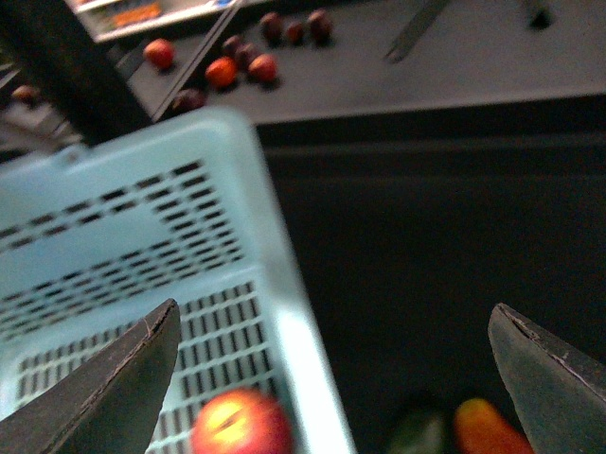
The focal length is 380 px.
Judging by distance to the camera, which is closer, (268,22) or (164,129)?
(164,129)

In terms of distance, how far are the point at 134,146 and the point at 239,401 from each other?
20.2 cm

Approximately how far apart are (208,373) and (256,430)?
4.30 inches

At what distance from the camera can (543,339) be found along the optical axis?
0.082m

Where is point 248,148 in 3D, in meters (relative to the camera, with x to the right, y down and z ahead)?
(-0.038, -0.058, 0.260)

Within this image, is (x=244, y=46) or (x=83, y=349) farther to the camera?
(x=244, y=46)

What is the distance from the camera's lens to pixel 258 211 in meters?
0.231

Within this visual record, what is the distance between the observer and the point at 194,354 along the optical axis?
1.226ft

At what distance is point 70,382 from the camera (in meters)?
0.067

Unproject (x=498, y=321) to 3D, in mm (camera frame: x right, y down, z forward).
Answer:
(50, 23, 96)

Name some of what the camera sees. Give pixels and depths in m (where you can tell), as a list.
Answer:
- mango (489,431)
- apple (240,425): 0.264 m
- green fruit (416,435): 0.412 m
- basket (274,273)

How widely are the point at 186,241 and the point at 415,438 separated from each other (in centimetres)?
32.3

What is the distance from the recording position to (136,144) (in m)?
0.264

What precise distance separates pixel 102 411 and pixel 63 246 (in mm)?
292

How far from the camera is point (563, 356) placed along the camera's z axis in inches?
3.00

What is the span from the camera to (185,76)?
113.7 cm

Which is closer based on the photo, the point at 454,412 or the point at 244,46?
the point at 454,412

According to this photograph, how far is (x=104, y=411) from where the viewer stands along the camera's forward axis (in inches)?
2.63
